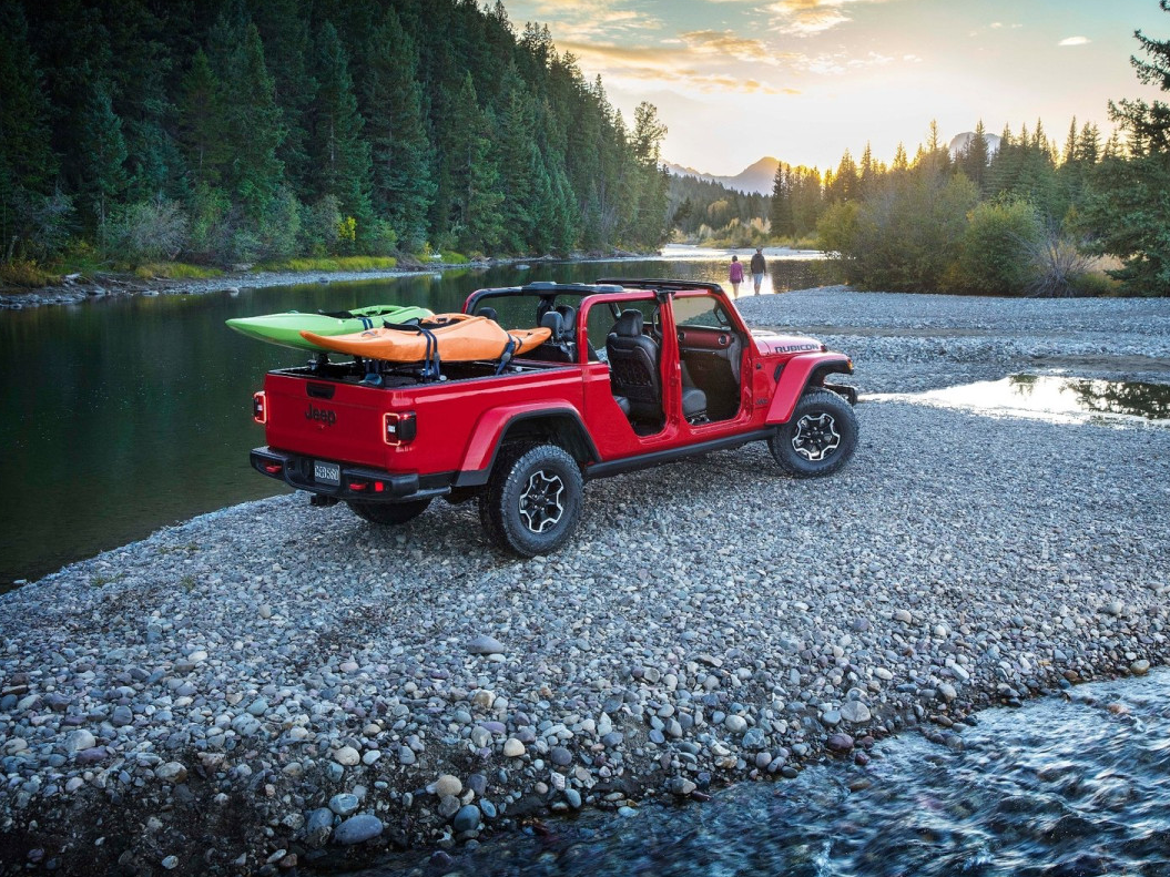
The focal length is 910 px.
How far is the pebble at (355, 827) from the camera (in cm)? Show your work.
Endpoints: (333, 837), (383, 822)
Physical size ≈ 24.5 cm
Size in the image = √((383 - 333)² + (837 - 822)²) = 52 px
Depth = focal length × physical size / size in the image = 910 × 24.5 / 52 = 428.8 cm
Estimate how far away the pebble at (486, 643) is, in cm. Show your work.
Endpoints: (466, 644), (505, 648)
Physical size ≈ 25.5 cm
Size in the image = √((505 - 466)² + (648 - 644)²) = 39 px
Depth = focal length × physical size / size in the image = 910 × 25.5 / 39 = 595.0 cm
